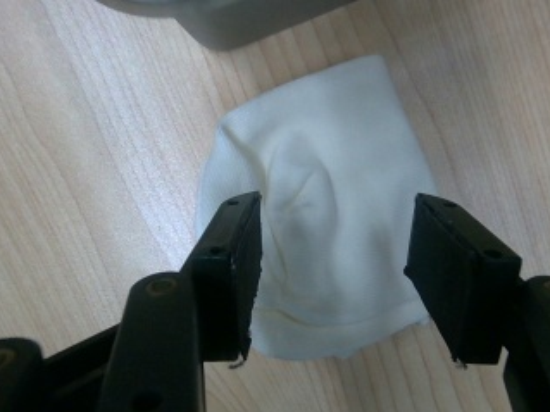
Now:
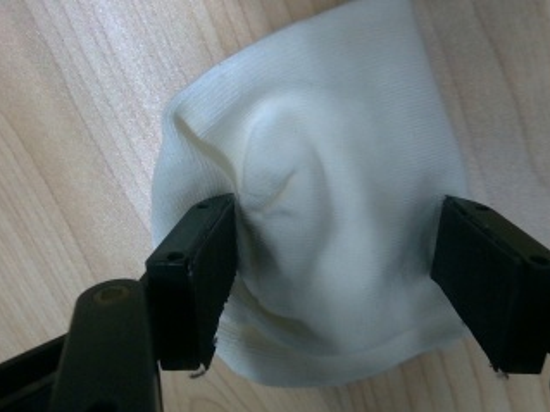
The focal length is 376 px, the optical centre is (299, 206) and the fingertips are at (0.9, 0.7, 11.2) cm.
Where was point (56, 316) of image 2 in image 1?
[76, 316]
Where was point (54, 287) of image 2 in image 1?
[76, 290]
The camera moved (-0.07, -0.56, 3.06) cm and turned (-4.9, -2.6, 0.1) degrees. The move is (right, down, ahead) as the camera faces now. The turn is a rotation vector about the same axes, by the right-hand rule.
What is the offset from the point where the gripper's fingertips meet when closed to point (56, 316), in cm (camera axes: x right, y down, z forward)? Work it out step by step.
Same point in image 1: (76, 316)
Lens distortion: small
Without the rotation = (76, 316) rotated by (4.9, 2.6, -0.1) degrees = (103, 280)
Disparity in x = 103 - 56 = 47 px
Pixels from centre = 103 - 299 = -196 px
Depth = (focal length · move right - pixels from centre · move ahead) / disparity = (376 · (-0.07) - (-196) · 3.06) / 47 = (-26.32 - (-599.76)) / 47 = 573.44 / 47 = 12.2 cm
Right of the camera = (x - centre x) · depth / focal length = (56 - 299) · 12.2 / 376 = -7.9 cm
Down from the camera = (y - centre y) · depth / focal length = (316 - 206) · 12.2 / 376 = 3.6 cm
Offset = (right, down, depth) - fingertips = (-7.9, 3.6, 12.2) - (0.9, 0.7, 11.2) = (-8.8, 2.9, 1.0) cm
Between the fingers? no
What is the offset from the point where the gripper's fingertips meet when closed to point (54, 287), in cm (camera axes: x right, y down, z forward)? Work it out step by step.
Same point in image 1: (76, 290)
Lens distortion: small
Without the rotation = (76, 290) rotated by (4.9, 2.6, -0.1) degrees = (102, 255)
Disparity in x = 102 - 54 = 48 px
Pixels from centre = 102 - 299 = -197 px
Depth = (focal length · move right - pixels from centre · move ahead) / disparity = (376 · (-0.07) - (-197) · 3.06) / 48 = (-26.32 - (-602.82)) / 48 = 576.5 / 48 = 12.0 cm
Right of the camera = (x - centre x) · depth / focal length = (54 - 299) · 12.0 / 376 = -7.8 cm
Down from the camera = (y - centre y) · depth / focal length = (287 - 206) · 12.0 / 376 = 2.6 cm
Offset = (right, down, depth) - fingertips = (-7.8, 2.6, 12.0) - (0.9, 0.7, 11.2) = (-8.7, 1.9, 0.8) cm
Between the fingers? no
